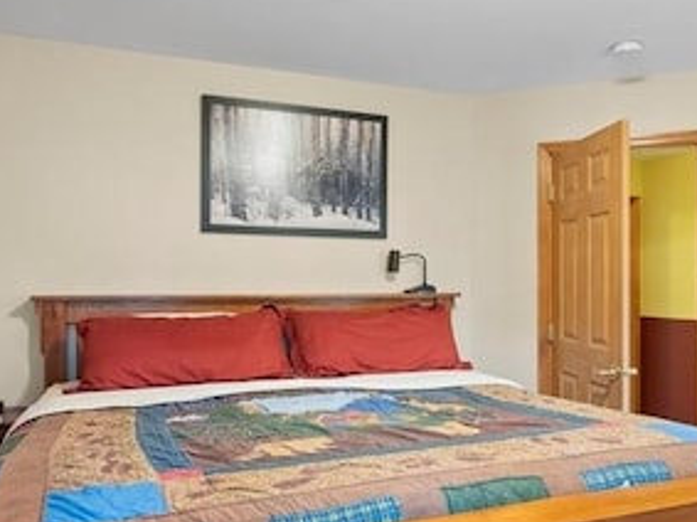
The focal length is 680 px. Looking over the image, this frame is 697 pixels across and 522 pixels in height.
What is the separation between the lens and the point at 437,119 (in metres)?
3.90

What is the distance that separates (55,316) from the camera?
3.06 metres

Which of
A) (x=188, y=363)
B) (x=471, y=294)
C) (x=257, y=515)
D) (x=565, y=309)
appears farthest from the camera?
(x=471, y=294)

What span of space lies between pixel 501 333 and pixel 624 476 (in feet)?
7.73

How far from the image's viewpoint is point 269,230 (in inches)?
138

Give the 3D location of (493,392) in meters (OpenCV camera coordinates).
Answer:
(0.56, 0.50, 2.52)

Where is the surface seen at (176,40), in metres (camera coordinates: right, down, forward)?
(-0.76, -0.98, 3.13)

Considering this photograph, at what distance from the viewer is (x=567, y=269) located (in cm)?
328

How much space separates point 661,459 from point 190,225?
247cm

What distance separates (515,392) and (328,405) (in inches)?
29.5

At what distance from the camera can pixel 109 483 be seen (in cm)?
138

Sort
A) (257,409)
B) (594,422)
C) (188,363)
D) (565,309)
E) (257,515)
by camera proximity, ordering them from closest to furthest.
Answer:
(257,515)
(594,422)
(257,409)
(188,363)
(565,309)

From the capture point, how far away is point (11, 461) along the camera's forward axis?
5.33 feet

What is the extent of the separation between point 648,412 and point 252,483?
398 centimetres

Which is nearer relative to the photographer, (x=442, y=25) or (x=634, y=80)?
(x=442, y=25)

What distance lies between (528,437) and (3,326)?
7.94 ft

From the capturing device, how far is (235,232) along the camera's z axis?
3442 mm

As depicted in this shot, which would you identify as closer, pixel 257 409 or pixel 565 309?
pixel 257 409

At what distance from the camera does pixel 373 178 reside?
3.72 metres

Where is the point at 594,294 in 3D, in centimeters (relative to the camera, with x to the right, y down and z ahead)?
(111, 15, 297)

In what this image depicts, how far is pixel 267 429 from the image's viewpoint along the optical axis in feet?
6.21

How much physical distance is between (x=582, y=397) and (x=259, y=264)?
1.71 m

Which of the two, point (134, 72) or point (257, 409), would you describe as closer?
point (257, 409)
